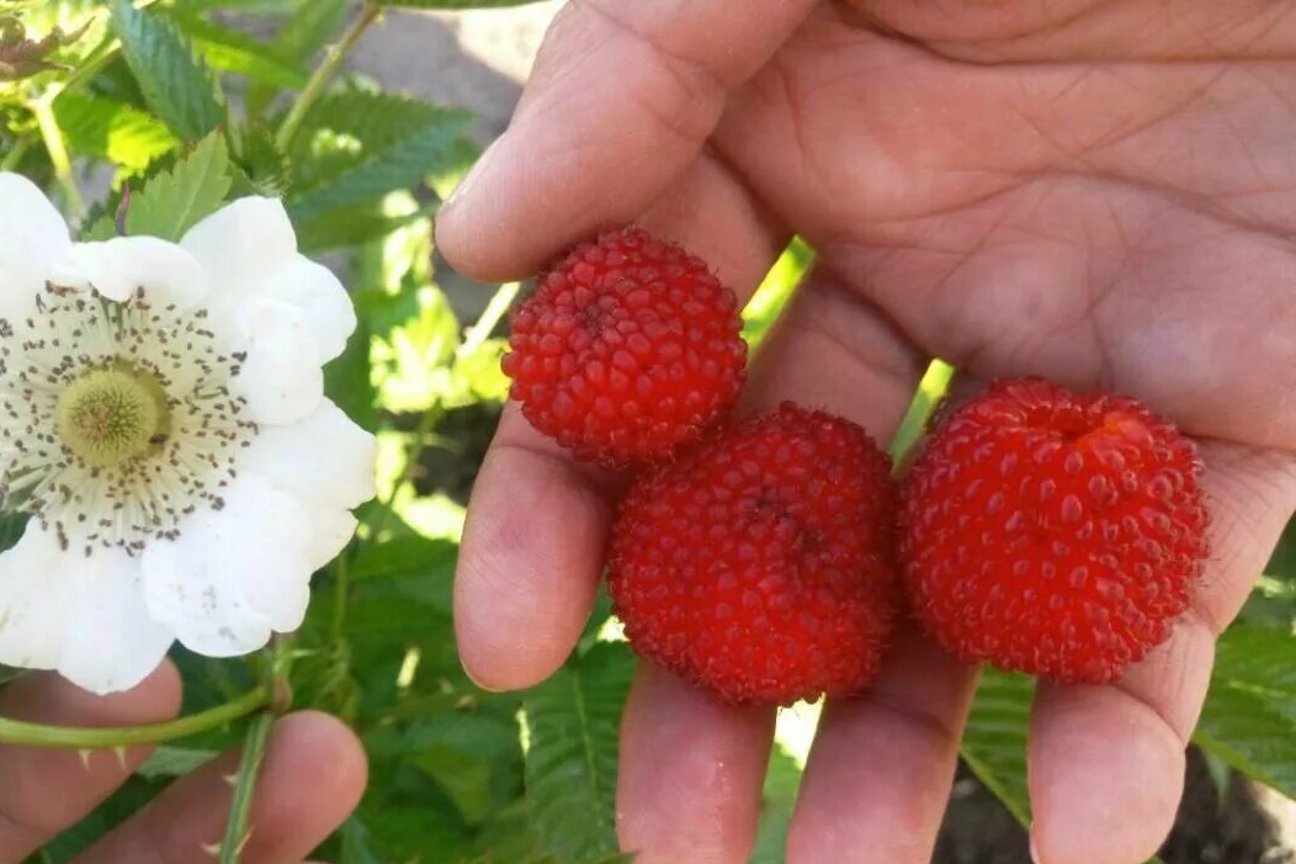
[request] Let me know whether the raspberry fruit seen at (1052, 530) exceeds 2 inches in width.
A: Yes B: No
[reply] B
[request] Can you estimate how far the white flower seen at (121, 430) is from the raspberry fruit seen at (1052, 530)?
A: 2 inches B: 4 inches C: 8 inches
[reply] B
